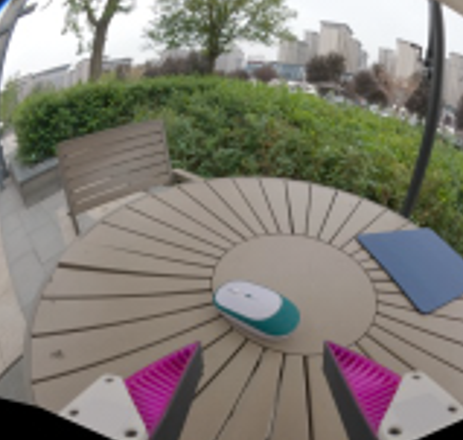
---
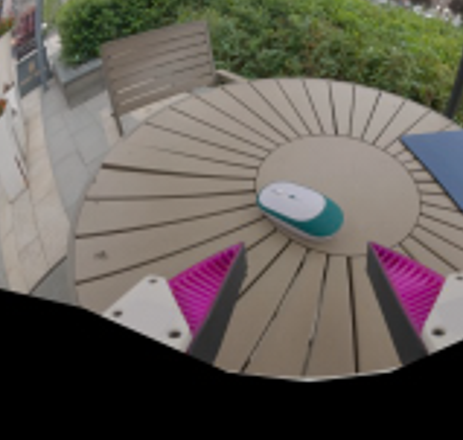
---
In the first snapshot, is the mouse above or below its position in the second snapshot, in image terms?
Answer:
Below
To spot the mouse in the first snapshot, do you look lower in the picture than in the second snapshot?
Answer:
Yes
